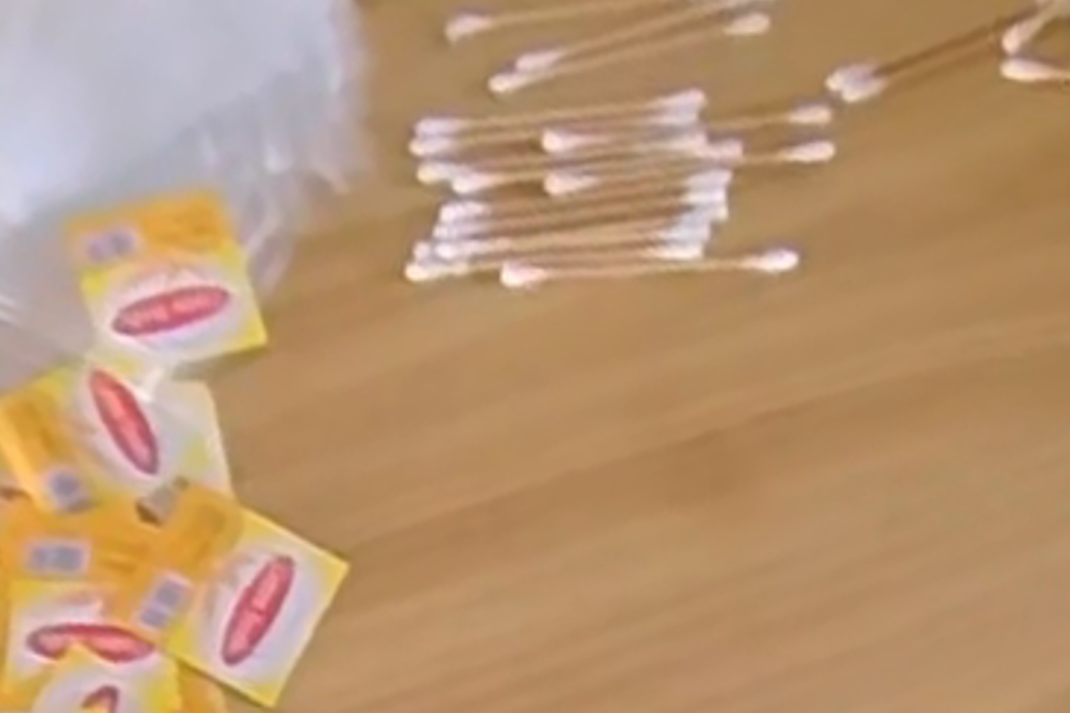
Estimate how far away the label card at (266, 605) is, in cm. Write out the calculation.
Endpoints: (174, 533), (327, 616)
True span ≈ 4.1 cm
Apparent span = √((327 − 174)² + (616 − 533)²) = 174 px
Focal length ≈ 2120 px
Depth = focal length × true span ÷ apparent span = 2120 × 4.1 ÷ 174 = 50.0 cm
